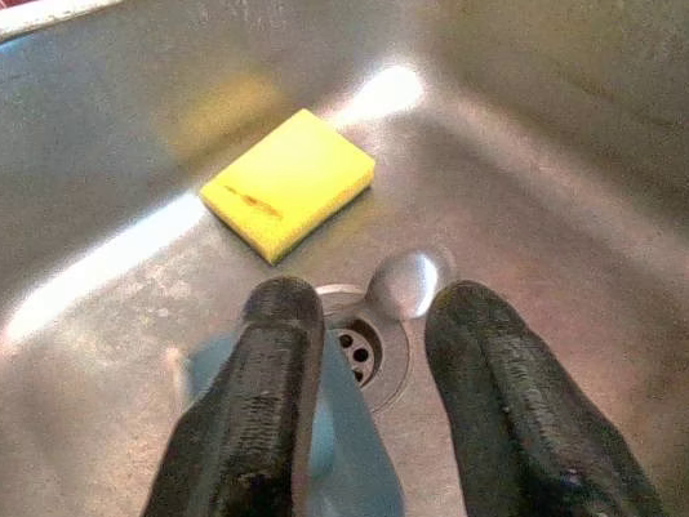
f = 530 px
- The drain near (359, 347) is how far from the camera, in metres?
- 0.297 m
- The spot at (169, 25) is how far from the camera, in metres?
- 0.258 m
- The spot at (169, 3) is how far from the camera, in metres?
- 0.251 m
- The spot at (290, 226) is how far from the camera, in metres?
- 0.318 m
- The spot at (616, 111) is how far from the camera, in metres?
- 0.299 m
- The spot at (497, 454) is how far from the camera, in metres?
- 0.067 m
